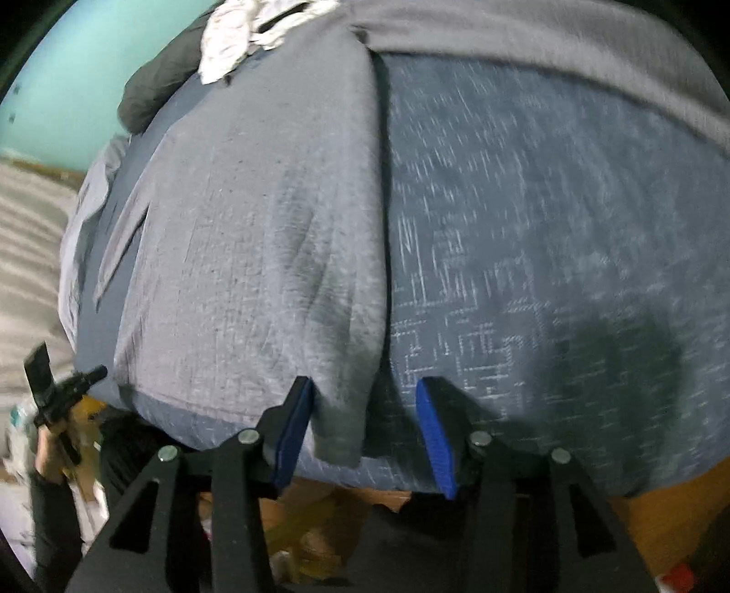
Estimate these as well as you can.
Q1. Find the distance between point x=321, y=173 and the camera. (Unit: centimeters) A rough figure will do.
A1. 19

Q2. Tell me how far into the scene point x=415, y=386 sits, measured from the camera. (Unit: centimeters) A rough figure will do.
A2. 13

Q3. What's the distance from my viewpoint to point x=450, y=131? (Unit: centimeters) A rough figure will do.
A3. 15

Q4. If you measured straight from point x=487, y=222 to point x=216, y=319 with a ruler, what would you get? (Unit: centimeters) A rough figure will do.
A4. 21

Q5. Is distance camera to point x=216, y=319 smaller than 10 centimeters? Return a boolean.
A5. false

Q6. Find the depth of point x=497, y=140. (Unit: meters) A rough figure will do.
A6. 0.13

